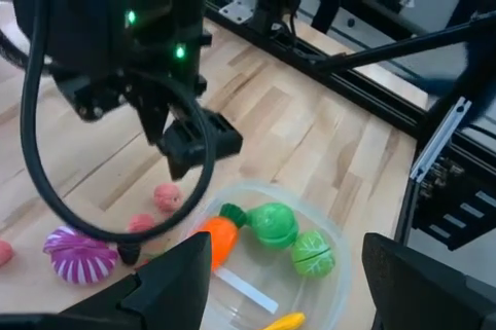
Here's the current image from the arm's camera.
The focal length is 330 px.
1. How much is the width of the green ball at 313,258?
~4.4 cm
